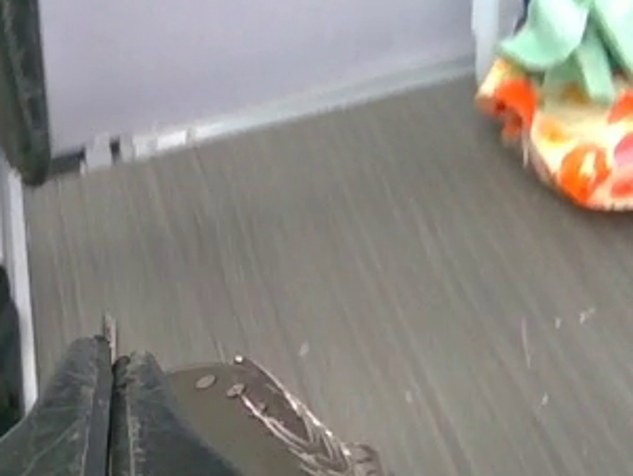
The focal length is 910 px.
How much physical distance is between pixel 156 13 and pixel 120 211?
0.562ft

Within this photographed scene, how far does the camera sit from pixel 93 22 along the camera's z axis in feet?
2.337

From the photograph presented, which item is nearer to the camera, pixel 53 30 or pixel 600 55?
pixel 600 55

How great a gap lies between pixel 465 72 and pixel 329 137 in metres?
0.135

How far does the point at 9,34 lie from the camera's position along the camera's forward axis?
0.149 m

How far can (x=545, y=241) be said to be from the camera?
618mm

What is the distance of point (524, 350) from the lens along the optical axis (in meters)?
0.562

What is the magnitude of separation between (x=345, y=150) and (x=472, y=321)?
0.178 metres

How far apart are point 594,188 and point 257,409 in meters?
0.250

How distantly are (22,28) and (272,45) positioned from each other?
0.639 m

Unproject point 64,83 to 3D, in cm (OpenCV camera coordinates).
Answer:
(-21.0, -12.9, 73.6)

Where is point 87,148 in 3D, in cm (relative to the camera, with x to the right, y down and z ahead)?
(-19.4, -7.6, 75.1)

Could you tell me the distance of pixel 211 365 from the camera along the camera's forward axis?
54.6 cm

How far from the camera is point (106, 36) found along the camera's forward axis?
72.4 cm

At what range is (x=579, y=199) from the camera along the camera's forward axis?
0.610 m

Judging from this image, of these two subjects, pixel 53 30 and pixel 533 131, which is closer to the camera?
pixel 533 131

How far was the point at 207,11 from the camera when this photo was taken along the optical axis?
73.6 cm

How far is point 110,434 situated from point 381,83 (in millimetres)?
693

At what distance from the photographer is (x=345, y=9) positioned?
30.39 inches

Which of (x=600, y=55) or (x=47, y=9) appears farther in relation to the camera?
(x=47, y=9)

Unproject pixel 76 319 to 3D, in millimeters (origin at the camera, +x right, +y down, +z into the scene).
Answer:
(-162, 55, 597)
